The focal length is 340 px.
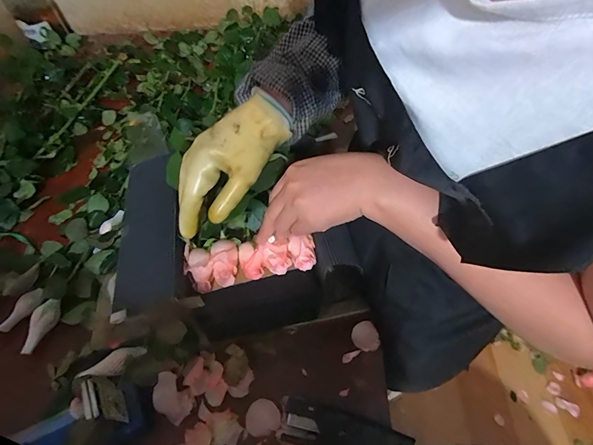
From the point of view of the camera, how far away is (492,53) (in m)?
0.178

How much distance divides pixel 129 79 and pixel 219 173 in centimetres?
73.3

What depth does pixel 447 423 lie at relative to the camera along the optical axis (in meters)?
1.146

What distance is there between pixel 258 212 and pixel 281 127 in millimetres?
114

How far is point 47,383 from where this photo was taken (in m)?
0.466

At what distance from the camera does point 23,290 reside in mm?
518

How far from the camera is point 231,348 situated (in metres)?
0.473

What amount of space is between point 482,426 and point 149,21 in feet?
5.575

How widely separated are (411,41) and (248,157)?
0.625 ft

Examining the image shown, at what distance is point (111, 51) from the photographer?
101.3cm

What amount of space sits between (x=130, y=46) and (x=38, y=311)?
2.821 ft

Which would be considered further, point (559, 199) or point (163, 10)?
point (163, 10)

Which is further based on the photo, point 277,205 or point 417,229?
point 277,205

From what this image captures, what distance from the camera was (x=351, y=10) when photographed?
0.265 meters

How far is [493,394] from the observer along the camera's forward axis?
1.230m

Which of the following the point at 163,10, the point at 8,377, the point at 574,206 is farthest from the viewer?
the point at 163,10

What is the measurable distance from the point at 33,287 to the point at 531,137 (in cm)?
65.6

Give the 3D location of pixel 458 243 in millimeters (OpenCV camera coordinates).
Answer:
(118, 15, 246)

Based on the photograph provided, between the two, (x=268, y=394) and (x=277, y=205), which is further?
(x=268, y=394)

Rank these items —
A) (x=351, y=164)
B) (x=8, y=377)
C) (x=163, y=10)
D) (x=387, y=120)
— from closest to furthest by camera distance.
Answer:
(x=387, y=120), (x=351, y=164), (x=8, y=377), (x=163, y=10)

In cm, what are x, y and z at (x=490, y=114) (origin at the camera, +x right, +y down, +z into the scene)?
(10.7, -6.0, 18.8)

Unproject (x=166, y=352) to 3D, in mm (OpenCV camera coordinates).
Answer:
(-179, 179, 463)

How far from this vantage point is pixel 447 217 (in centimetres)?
26.5
